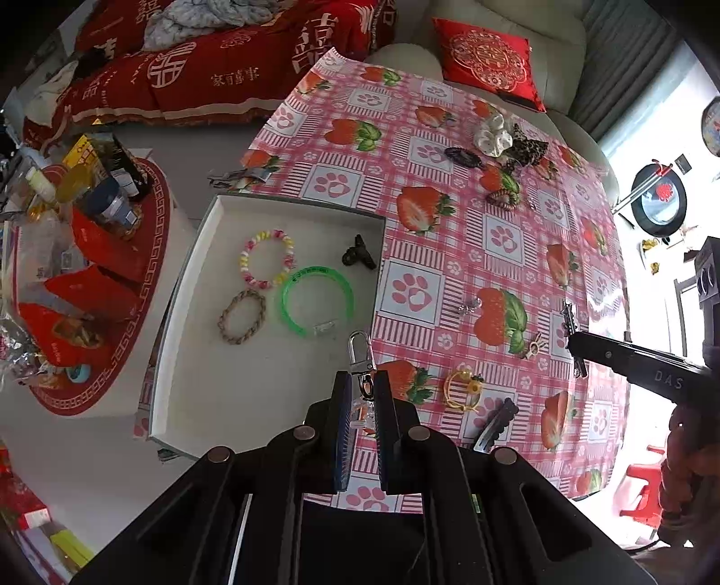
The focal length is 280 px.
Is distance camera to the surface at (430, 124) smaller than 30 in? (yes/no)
yes
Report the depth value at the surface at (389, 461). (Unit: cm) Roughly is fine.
7 cm
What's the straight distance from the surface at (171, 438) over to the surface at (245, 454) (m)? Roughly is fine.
0.24 m
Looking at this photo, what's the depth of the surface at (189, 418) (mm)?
237 mm
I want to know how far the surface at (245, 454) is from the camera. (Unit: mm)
72 mm
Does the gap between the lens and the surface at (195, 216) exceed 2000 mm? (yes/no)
no
